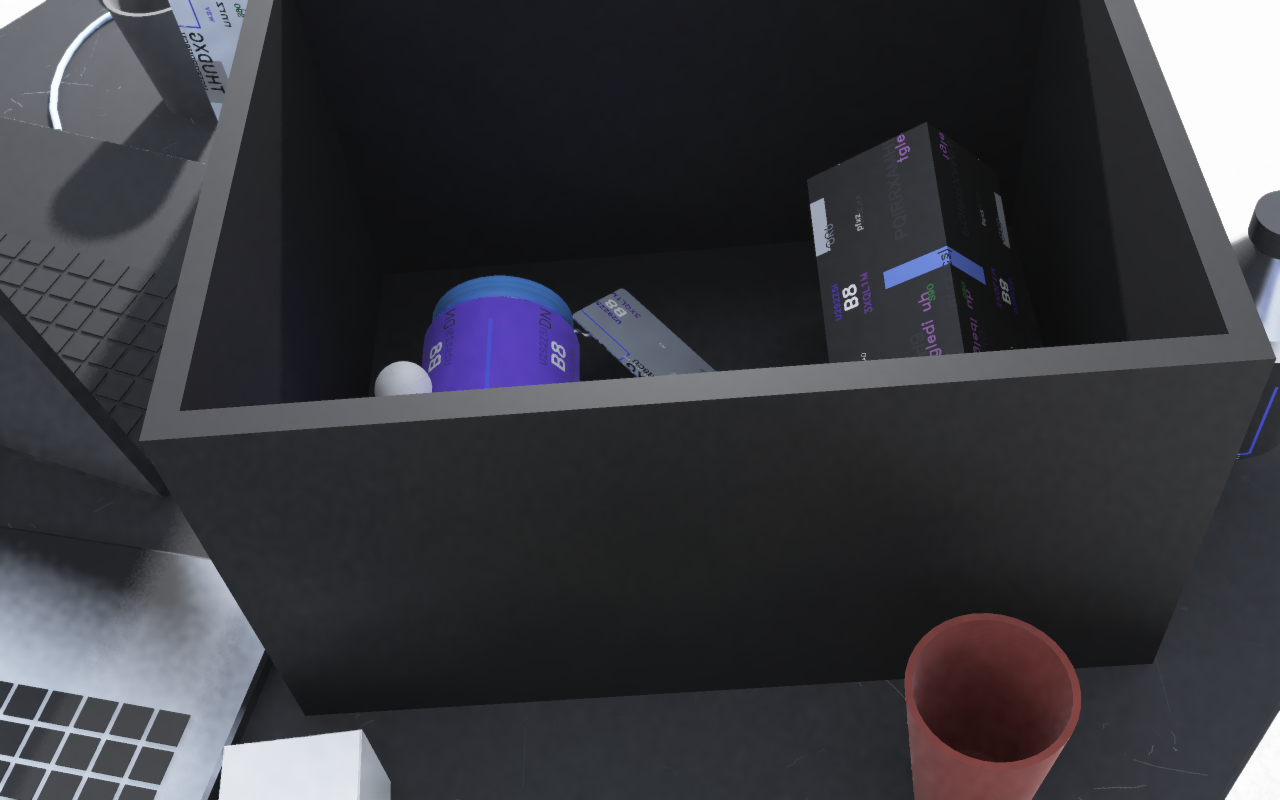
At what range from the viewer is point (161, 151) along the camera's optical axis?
95.3 centimetres

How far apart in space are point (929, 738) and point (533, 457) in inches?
7.23

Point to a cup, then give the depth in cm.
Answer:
(987, 708), 61.0 cm

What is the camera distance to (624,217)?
2.708ft

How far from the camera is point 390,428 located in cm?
50.8

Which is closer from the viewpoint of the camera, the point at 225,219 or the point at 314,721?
the point at 225,219

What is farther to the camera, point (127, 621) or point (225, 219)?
point (127, 621)

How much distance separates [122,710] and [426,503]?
237 mm

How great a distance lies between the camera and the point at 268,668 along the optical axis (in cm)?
69.4

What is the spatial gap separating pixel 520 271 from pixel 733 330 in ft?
0.450

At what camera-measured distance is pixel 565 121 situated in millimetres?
769

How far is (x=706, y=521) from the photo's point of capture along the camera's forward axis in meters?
0.559

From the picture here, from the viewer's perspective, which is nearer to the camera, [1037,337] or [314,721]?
[314,721]

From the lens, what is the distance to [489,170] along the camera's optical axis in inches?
31.29

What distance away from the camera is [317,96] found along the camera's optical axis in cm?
73.7

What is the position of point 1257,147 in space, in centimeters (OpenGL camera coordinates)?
(77.1, 31.5, -177.5)

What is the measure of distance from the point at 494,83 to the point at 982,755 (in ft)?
1.357

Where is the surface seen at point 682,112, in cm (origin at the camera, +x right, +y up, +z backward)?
(2.3, 15.5, -76.6)
